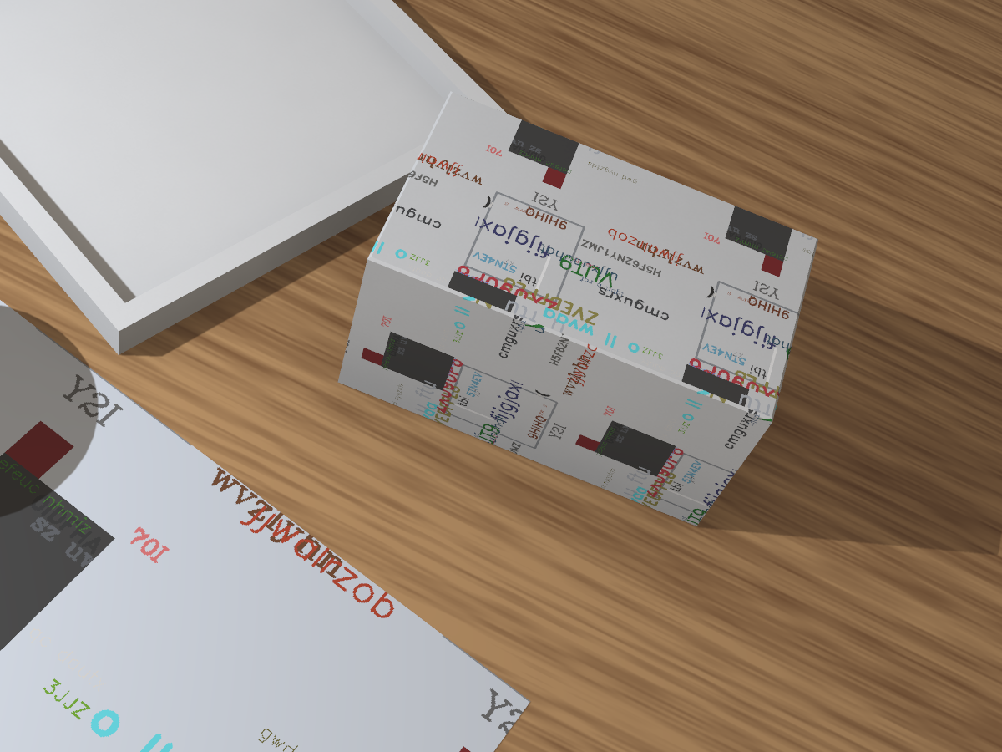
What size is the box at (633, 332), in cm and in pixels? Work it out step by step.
Physical size: about 12.6 cm
Endpoints: (381, 231), (779, 391)
Apparent size = sqrt((779 - 381)^2 + (391 - 231)^2) = 429 px
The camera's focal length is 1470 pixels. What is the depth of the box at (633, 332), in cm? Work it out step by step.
Distance = focal length * physical size / apparent size = 1470 * 12.6 / 429 = 43.2 cm
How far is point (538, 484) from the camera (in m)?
0.477
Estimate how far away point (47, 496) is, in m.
0.437
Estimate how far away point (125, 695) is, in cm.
41.0
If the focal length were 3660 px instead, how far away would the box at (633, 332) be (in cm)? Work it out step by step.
Distance = focal length * physical size / apparent size = 3660 * 12.6 / 429 = 107.5 cm
